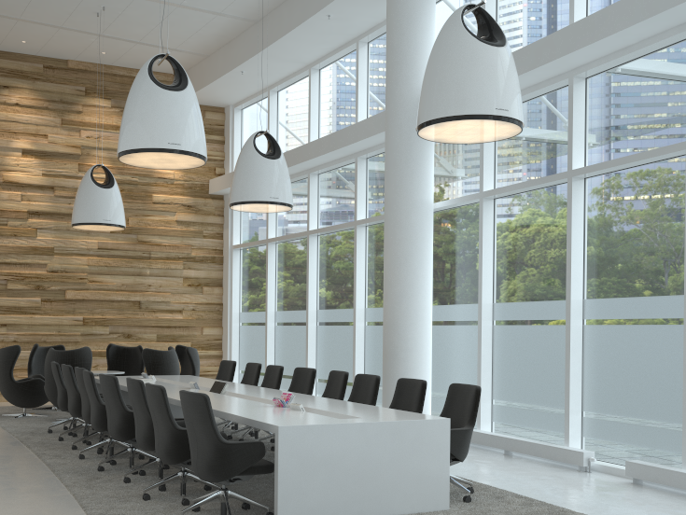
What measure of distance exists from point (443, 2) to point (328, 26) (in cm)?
207

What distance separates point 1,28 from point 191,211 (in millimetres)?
4920

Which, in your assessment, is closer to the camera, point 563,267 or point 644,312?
point 644,312

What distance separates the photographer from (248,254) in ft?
56.1

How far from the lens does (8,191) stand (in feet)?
51.6

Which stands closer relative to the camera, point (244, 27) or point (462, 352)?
point (462, 352)

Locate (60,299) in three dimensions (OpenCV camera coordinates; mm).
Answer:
(-5544, 825, 15984)

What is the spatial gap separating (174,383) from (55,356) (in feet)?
7.69

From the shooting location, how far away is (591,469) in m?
8.63

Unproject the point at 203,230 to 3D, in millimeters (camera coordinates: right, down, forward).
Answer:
(-2928, -555, 17419)

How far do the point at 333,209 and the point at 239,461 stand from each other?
29.1 feet

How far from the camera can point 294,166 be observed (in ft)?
48.0

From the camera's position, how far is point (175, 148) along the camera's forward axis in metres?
7.86

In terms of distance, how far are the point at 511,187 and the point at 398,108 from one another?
2.01 meters

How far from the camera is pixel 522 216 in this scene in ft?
33.4

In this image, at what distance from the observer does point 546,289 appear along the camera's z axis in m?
9.70

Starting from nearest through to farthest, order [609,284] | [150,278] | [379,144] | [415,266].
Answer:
[609,284], [415,266], [379,144], [150,278]

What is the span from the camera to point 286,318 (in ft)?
51.3

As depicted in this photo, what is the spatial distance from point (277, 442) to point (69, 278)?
11396 millimetres

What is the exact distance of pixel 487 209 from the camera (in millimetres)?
10641

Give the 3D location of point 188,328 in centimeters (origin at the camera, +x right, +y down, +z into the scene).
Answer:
(-324, 149, 1710)

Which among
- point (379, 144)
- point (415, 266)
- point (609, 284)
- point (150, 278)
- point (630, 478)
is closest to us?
point (630, 478)

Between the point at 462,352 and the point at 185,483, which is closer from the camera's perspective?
the point at 185,483
